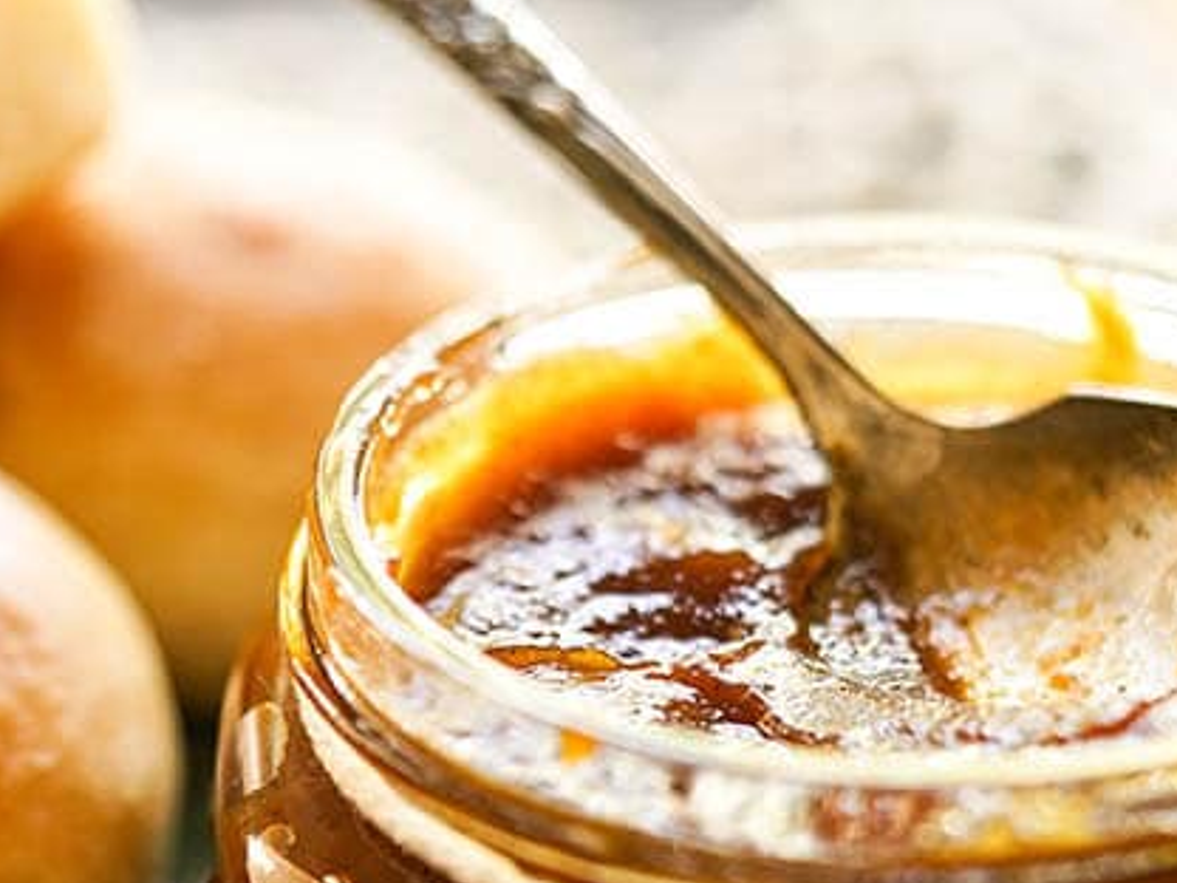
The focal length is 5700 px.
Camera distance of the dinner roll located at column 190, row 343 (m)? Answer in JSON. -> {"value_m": 0.500}
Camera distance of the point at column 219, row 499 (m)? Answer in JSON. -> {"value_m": 0.500}
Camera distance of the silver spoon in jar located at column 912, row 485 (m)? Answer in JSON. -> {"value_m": 0.430}
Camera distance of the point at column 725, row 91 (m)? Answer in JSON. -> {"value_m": 0.594}
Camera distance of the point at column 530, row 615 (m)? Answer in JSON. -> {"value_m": 0.420}
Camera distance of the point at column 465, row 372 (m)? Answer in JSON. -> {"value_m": 0.441}
